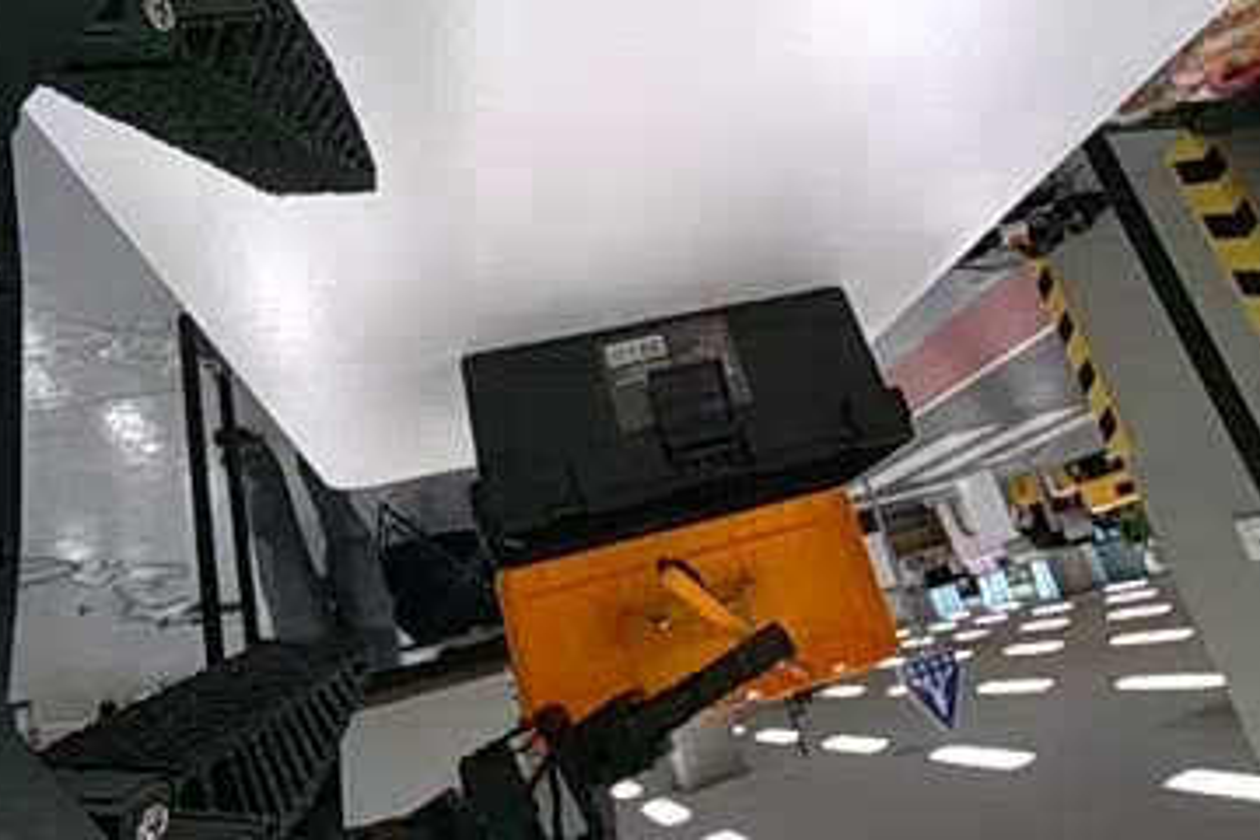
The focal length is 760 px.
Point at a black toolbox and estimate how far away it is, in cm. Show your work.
Location: (659, 425)
Opposite edges: (482, 462), (884, 382)
Span in the image = sqrt((884 - 482)^2 + (462 - 382)^2) = 410 px
True span ≈ 32.7 cm
Depth = focal length * true span / span in the image = 760 * 32.7 / 410 = 60.6 cm
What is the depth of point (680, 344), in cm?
61.7
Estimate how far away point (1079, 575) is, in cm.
1024.9
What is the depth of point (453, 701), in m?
1.64
